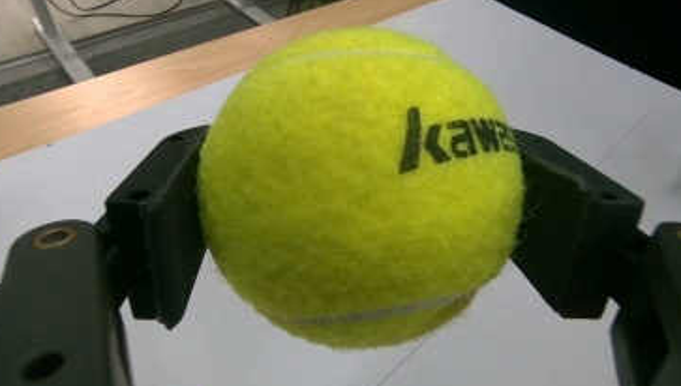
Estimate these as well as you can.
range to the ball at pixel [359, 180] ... 2.7 in.
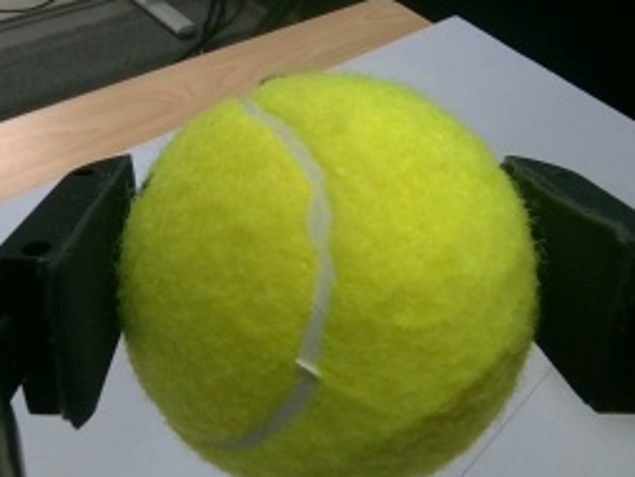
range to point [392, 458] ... 3.1 in.
